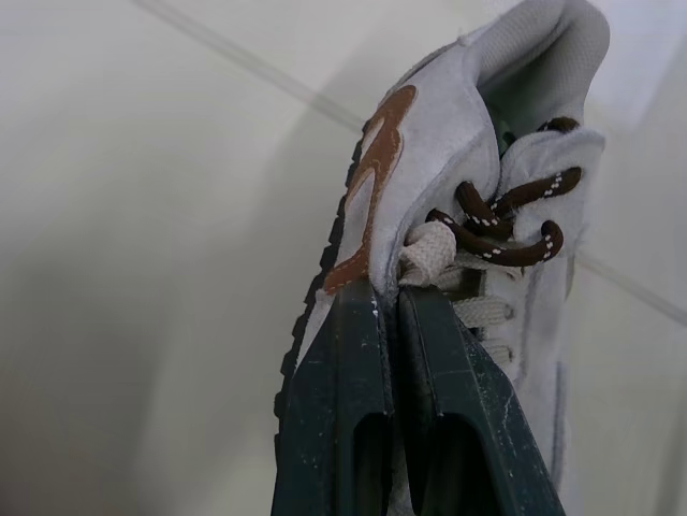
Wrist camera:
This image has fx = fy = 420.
- How far does the camera sit from the small grey suede shoe at column 451, row 140?
- About 9.5 cm
- Which is closest to the camera between the surface at column 484, row 359 and the surface at column 174, row 251?
- The surface at column 484, row 359
- Give me the range from the camera to the surface at column 371, row 262.
- About 8.9 cm
- When you look at this photo, can you tell me which of the two, the surface at column 432, row 327 or the surface at column 607, row 33, is positioned farther away from the camera that took it?
- The surface at column 607, row 33
